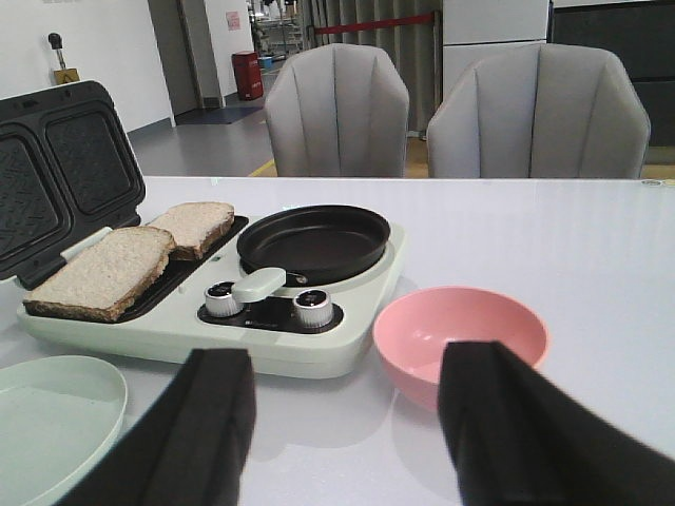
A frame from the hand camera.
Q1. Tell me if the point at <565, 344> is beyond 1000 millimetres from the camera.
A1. No.

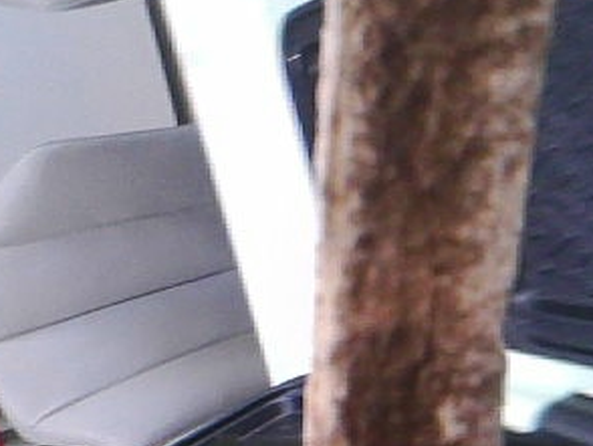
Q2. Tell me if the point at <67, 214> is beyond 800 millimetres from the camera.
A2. Yes.

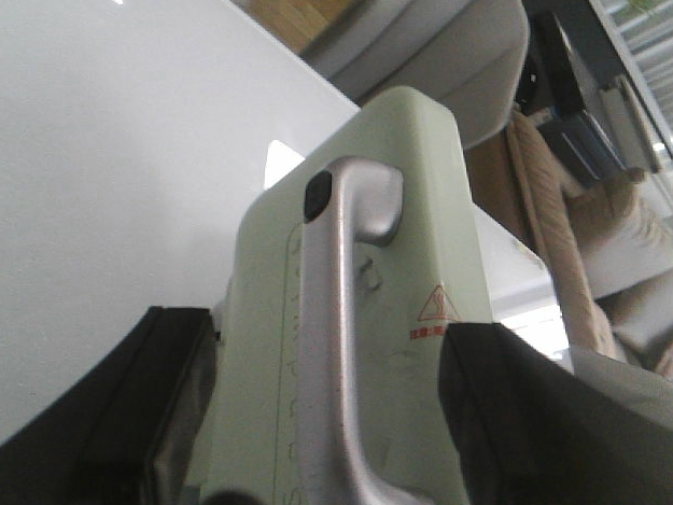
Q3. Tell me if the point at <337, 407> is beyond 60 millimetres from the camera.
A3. Yes.

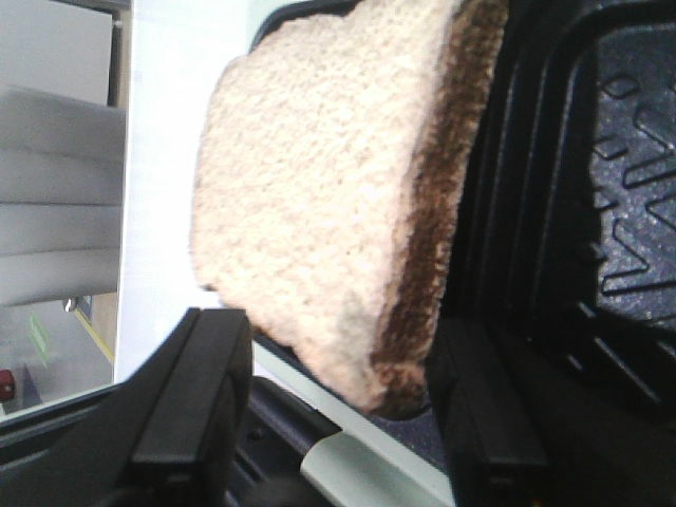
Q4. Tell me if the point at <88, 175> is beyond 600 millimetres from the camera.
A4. Yes.

